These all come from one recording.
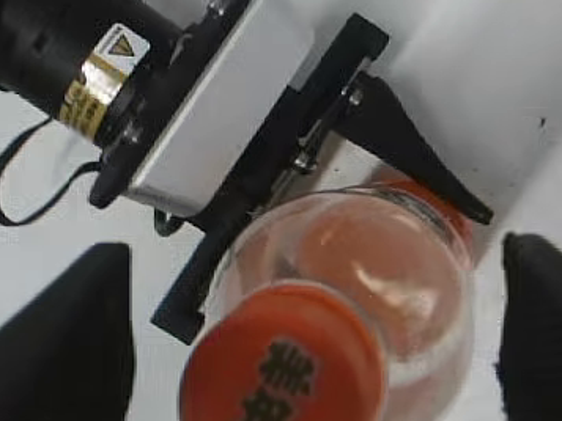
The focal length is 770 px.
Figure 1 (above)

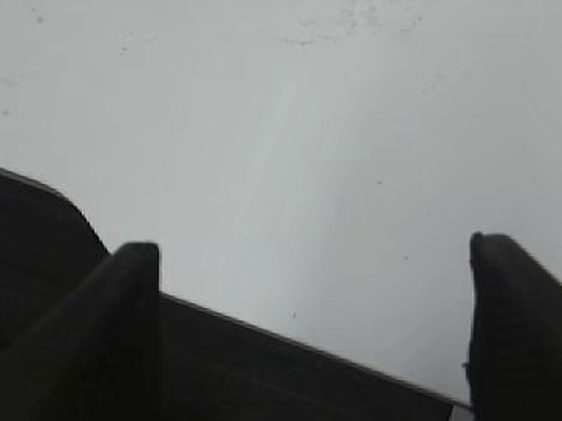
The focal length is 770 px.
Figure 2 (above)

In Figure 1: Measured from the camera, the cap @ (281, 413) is 4.4 inches away.
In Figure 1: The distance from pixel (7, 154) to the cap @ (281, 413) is 10.5 inches.
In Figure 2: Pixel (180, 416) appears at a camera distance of 40.8 inches.
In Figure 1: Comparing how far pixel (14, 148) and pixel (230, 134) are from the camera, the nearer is pixel (230, 134).
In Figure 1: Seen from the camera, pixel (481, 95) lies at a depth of 13.2 inches.
